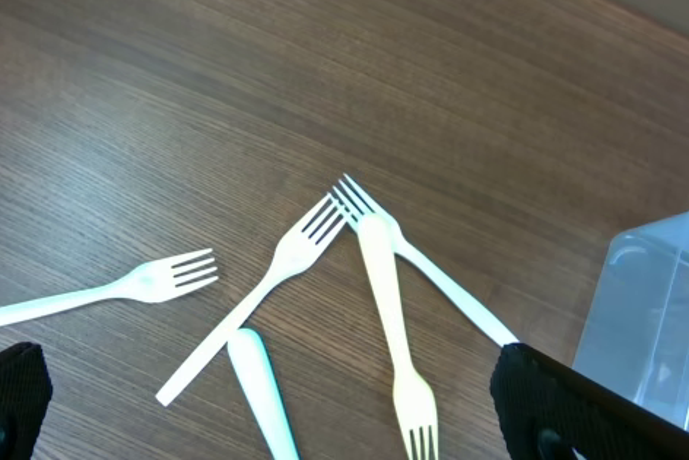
Operator: How far should you strafe to line up with the long fork at (308,238), in centimetres? Use a full sentence.
Robot: To line the gripper up with the long fork at (308,238), it needs to move 2.3 cm right.
Operator: Which is closer to the manipulator's fingertips, the angled fork at (159,282) or the container at (659,351)? Use a full sentence.
Robot: Out of the angled fork at (159,282) and the container at (659,351), the TCP is closer to the angled fork.
Operator: In the approach direction, what's the distance between the fingertips and the long fork at (308,238), in centimetres? Use a full sentence.
Robot: For the fingertips to be even with the long fork at (308,238), the arm must advance 21.1 cm.
